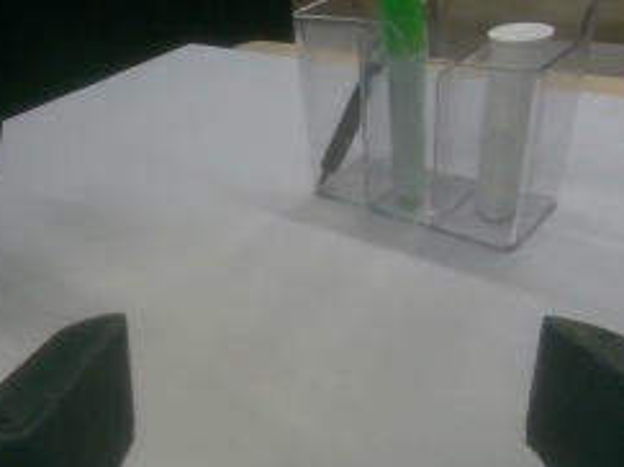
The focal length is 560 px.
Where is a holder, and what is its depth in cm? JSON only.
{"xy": [440, 121], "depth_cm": 25.3}
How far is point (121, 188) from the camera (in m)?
0.381
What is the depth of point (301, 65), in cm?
28.9
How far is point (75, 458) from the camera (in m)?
0.073
